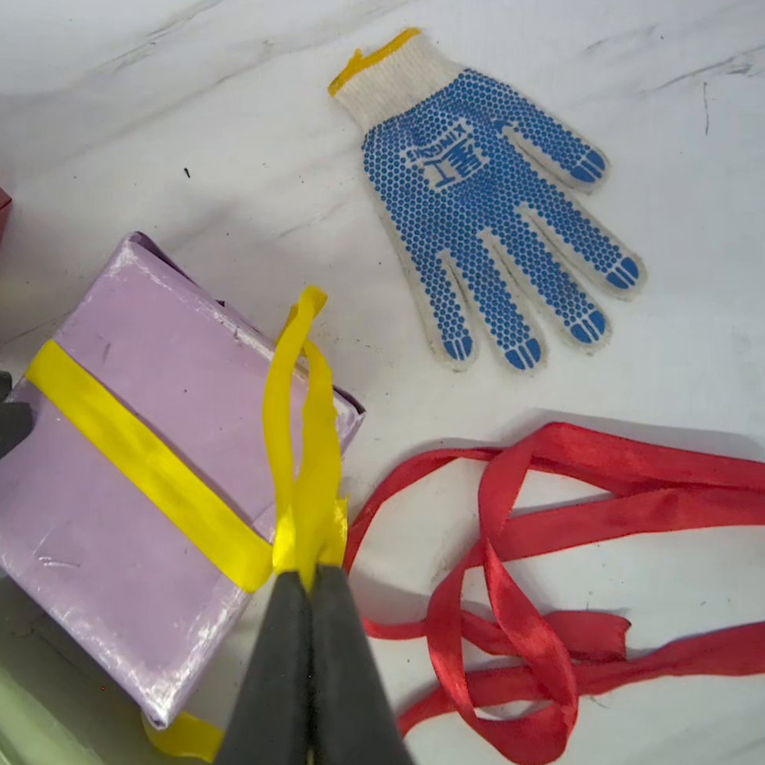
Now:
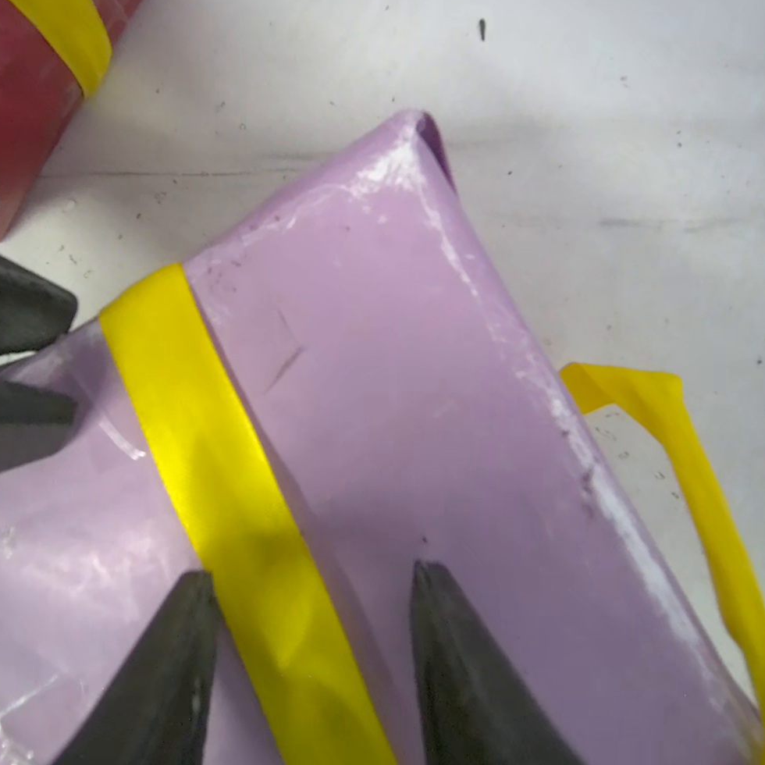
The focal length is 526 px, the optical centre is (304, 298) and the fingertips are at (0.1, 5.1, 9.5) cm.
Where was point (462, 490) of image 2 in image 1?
[191, 363]
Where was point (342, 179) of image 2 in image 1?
[106, 272]
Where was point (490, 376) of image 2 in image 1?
[187, 316]
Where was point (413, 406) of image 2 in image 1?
[162, 342]
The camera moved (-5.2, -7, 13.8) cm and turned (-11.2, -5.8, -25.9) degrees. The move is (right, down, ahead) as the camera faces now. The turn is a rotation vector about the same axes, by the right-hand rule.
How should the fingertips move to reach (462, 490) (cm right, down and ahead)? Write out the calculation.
In image 1: (191, 363)
Lens distortion: small
Without the rotation = (191, 363) rotated by (11.2, 5.8, 25.9) degrees = (250, 220)
Shift in y = 220 - 490 = -270 px
Pixels from centre = 220 - 298 = -78 px
Depth = (focal length * move down - pixels from centre * move ahead) / shift = (526 * (-7) - (-78) * 13.8) / (-270) = (-3682 - (-1076.4)) / (-270) = -2605.6 / (-270) = 9.7 cm
Right of the camera: about 2.9 cm
Down from the camera: about 3.3 cm
From the fingertips = (right, down, depth) - fingertips = (2.9, 3.3, 9.7) - (0.1, 5.1, 9.5) = (2.8, -1.8, 0.2) cm
Between the fingers? maybe
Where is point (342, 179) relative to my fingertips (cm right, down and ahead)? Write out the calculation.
In image 1: (106, 272)
Lens distortion: small
Without the rotation = (106, 272) rotated by (11.2, 5.8, 25.9) degrees = (210, 98)
Shift in x = 210 - 342 = -132 px
Pixels from centre = 210 - 304 = -94 px
Depth = (focal length * move right - pixels from centre * move ahead) / shift = (526 * (-5.2) - (-94) * 13.8) / (-132) = (-2735.2 - (-1297.2)) / (-132) = -1438 / (-132) = 10.9 cm
Right of the camera: about 0.8 cm
Down from the camera: about -2.3 cm
From the fingertips = (right, down, depth) - fingertips = (0.8, -2.3, 10.9) - (0.1, 5.1, 9.5) = (0.7, -7.4, 1.4) cm
Between the fingers? no
